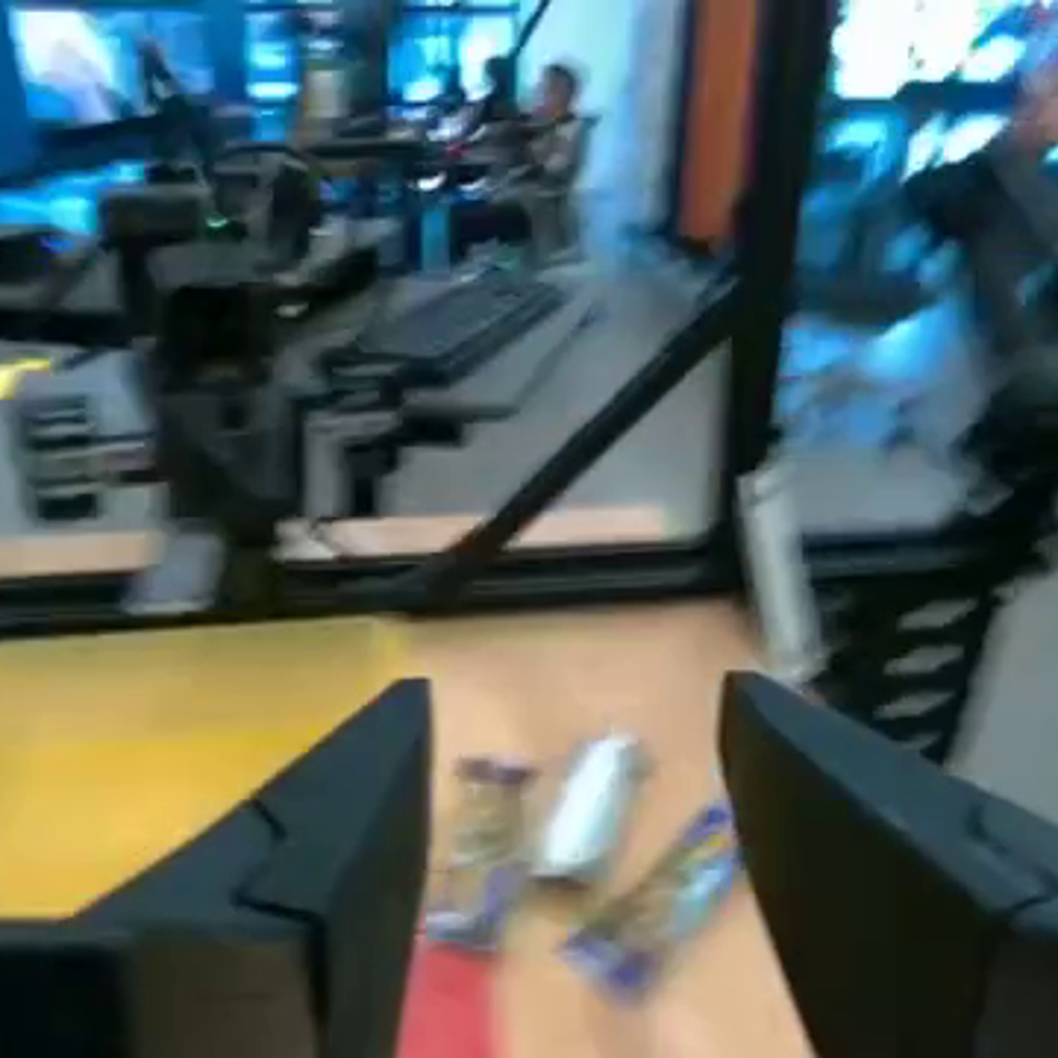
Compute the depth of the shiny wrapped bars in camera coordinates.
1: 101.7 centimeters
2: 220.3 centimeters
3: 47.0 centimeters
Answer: 3
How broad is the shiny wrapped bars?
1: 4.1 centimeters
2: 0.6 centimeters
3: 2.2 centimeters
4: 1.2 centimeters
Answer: 1
